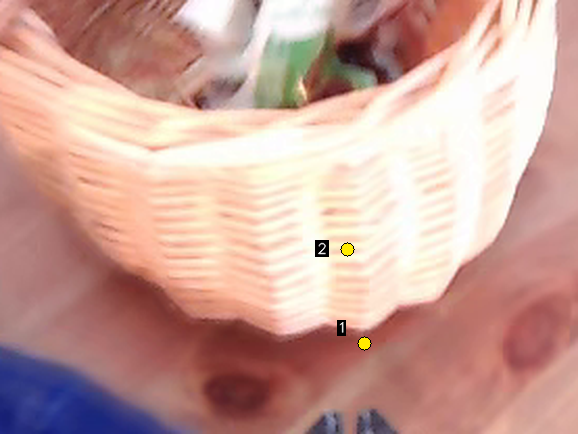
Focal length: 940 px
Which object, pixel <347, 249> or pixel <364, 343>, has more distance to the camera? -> pixel <364, 343>
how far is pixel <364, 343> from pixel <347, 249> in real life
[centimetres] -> approximately 7.8 centimeters
